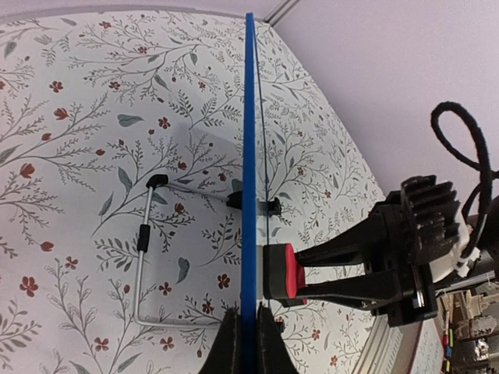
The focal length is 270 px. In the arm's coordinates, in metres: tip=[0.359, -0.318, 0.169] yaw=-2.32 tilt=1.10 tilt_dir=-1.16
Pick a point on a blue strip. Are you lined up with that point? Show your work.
Blue strip: pixel (248, 266)
Going straight down, the gripper lands at: (136, 312)
Offset right in the picture ≈ -0.005 m, after correcting for the viewing angle (in raw pixels, the point is right of the landing spot)
Offset up in the picture ≈ 0.020 m
Picture right, in the arm's axes = (cos(yaw), sin(yaw)) = (cos(-2.32), sin(-2.32)) = (-0.681, -0.732)
Picture up, in the arm's axes = (-sin(yaw), cos(yaw)) = (0.732, -0.681)
Move = offset right × picture right + offset up × picture up = -0.005 × (-0.681, -0.732) + 0.020 × (0.732, -0.681) = (0.018, -0.010) m
New position = tip + move = (0.359, -0.318) + (0.018, -0.010) = (0.377, -0.328) m
Length of the move = √(0.018² + (-0.010)²) = 0.021 m
Lined up (within 0.02 m)? 0.021 ≥ 0.02, so no
